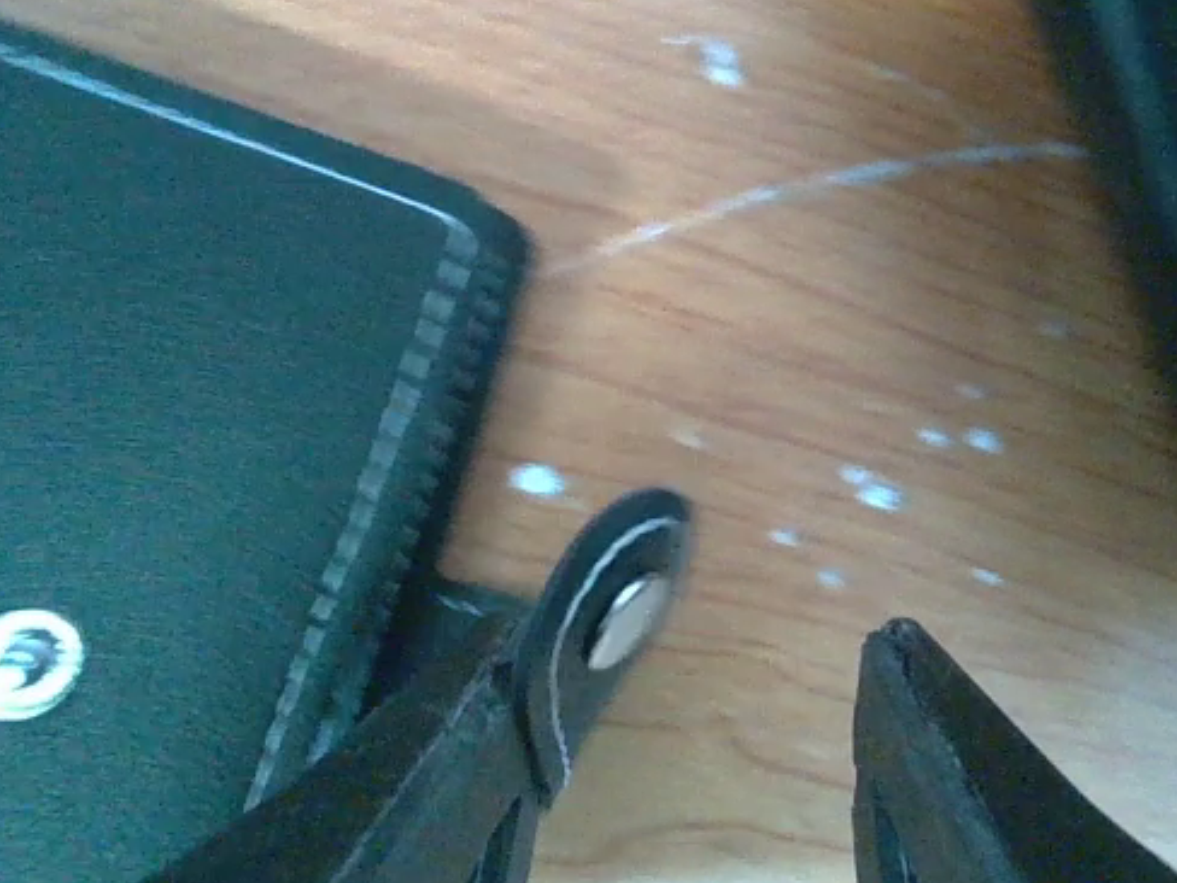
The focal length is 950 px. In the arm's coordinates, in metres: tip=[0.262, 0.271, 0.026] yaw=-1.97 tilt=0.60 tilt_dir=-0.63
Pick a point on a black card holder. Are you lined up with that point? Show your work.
Black card holder: pixel (220, 322)
Where the gripper would land if lowered vertically: (692, 625)
Gap right in the image ≈ -0.047 m
Gap up in the image ≈ 0.033 m
Image right, in the arm's axes = (cos(yaw), sin(yaw)) = (cos(-1.97), sin(-1.97)) = (-0.389, -0.921)
Image up, in the arm's axes = (-sin(yaw), cos(yaw)) = (0.921, -0.389)
Move = gap right · image right + gap up · image up = -0.047 · (-0.389, -0.921) + 0.033 · (0.921, -0.389) = (0.049, 0.030) m
New position = tip + move = (0.262, 0.271) + (0.049, 0.030) = (0.311, 0.301) m
Length of the move = √(0.049² + 0.030²) = 0.057 m
Lined up (within 0.02 m)? 0.057 ≥ 0.02, so no
